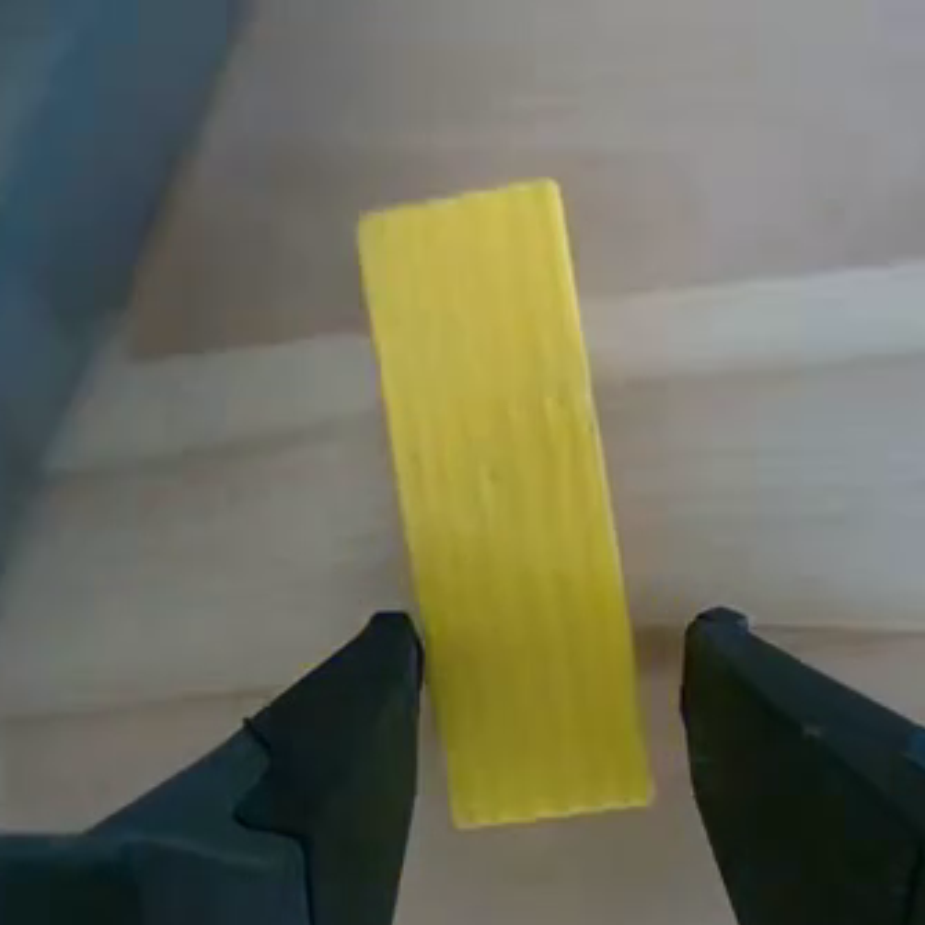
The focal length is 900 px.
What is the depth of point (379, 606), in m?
0.118
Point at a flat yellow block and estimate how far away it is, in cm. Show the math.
Location: (501, 498)
Endpoints: (455, 198), (556, 817)
Size in the image = √((556 - 455)² + (817 - 198)²) = 627 px
Real size ≈ 7.2 cm
Distance from the camera = focal length · real size / size in the image = 900 · 7.2 / 627 = 10.3 cm
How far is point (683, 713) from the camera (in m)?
0.091
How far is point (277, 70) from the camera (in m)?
0.116
